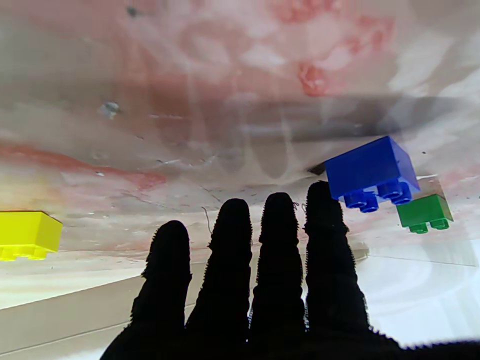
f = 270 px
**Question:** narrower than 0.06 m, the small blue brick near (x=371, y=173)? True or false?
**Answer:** true

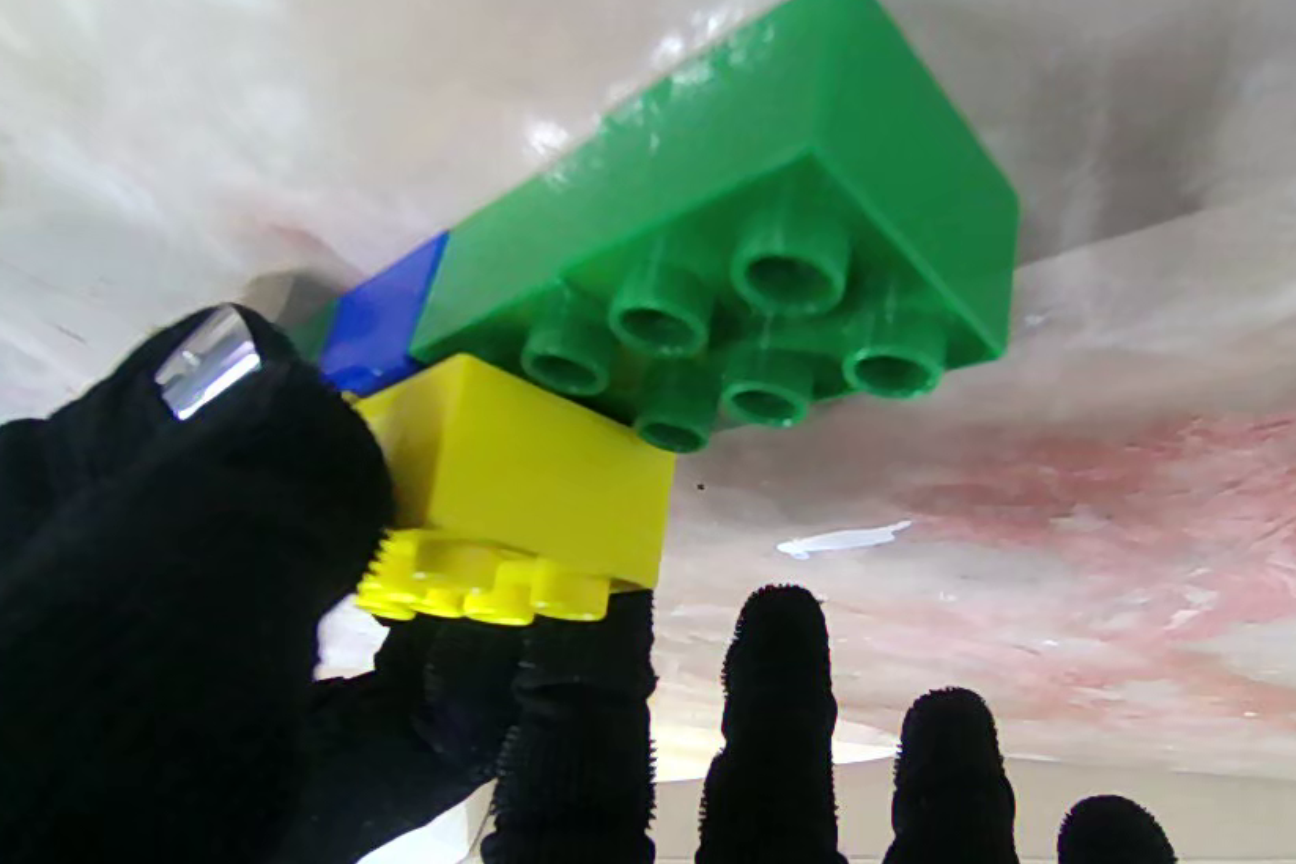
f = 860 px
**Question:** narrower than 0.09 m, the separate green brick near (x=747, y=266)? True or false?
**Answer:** true

